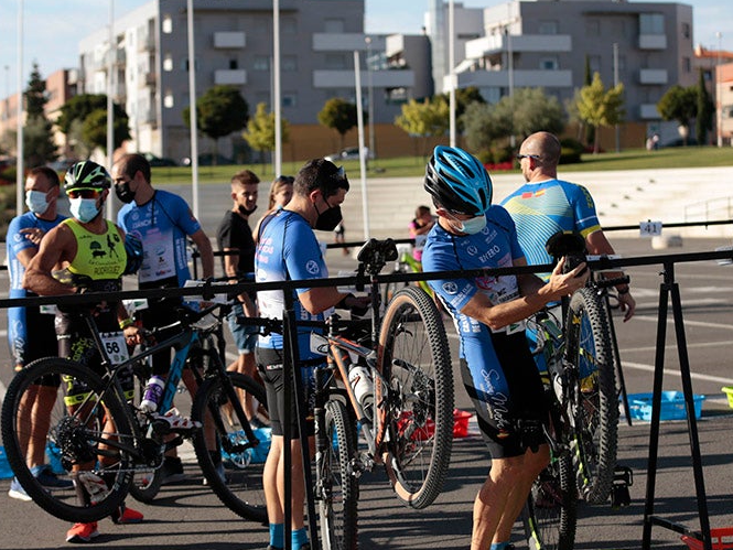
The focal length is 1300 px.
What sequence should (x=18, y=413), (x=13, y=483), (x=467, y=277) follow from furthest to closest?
1. (x=13, y=483)
2. (x=18, y=413)
3. (x=467, y=277)

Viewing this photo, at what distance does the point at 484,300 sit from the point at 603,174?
200ft

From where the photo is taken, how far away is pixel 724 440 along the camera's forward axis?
932 centimetres

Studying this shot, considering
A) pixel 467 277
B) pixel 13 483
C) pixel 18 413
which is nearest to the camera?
pixel 467 277

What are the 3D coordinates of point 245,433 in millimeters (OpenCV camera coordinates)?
(-693, 907, 7432)

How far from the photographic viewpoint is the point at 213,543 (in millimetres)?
7025

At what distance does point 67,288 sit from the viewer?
300 inches

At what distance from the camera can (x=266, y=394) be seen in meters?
6.94

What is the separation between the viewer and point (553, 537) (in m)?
6.13

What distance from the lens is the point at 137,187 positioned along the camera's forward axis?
28.9 ft

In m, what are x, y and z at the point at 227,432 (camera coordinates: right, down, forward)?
(-0.81, 0.92, 7.58)

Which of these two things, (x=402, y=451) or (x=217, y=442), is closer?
(x=402, y=451)

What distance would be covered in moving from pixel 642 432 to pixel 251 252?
11.0ft

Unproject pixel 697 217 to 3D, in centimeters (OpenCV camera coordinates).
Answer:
(1355, -235, 5361)

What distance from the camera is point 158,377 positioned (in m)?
7.40

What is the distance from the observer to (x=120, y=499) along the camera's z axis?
6.91 m

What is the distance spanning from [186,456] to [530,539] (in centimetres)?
392

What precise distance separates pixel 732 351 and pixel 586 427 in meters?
9.20

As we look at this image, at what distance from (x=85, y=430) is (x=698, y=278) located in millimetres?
20978

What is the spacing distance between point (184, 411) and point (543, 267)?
7.32 metres

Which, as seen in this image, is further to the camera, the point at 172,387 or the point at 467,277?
the point at 172,387

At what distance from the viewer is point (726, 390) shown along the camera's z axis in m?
10.6

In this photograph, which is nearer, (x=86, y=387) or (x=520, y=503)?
(x=520, y=503)
